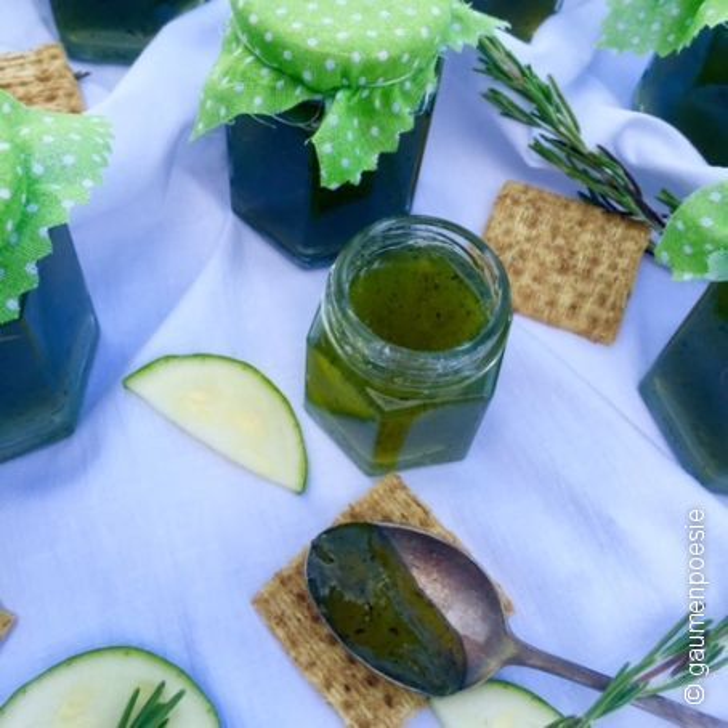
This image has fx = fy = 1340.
farther from camera (the cracker on tablecloth near (566, 258) vs the surface at (384, 77)) - the cracker on tablecloth near (566, 258)
camera depth of the small jar without cover near (409, 345) - 35 centimetres
camera range to the surface at (347, 485) - 37 centimetres
camera range to the zucchini slice with green skin near (228, 412) - 37 centimetres
camera depth of the surface at (698, 400) - 36 centimetres
the surface at (321, 400) camera range - 37 centimetres
distance between the cracker on tablecloth near (566, 258) and the zucchini slice with green skin near (228, 412) - 11 centimetres
